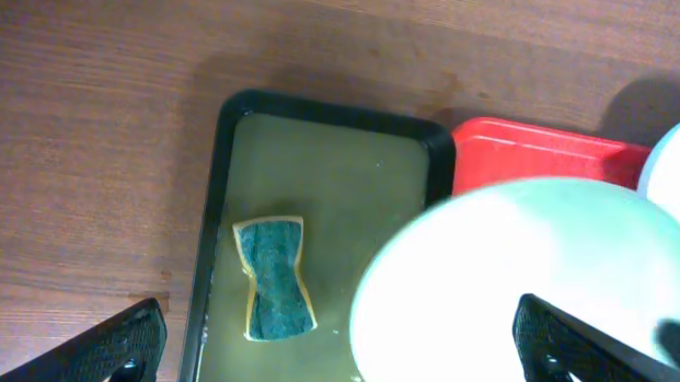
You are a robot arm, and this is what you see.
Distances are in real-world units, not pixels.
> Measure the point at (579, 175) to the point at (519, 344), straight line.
0.328 m
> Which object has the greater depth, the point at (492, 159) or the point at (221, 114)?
the point at (492, 159)
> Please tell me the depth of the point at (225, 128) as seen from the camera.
0.279 m
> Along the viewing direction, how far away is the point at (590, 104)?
0.364 m
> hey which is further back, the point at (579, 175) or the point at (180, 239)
the point at (579, 175)
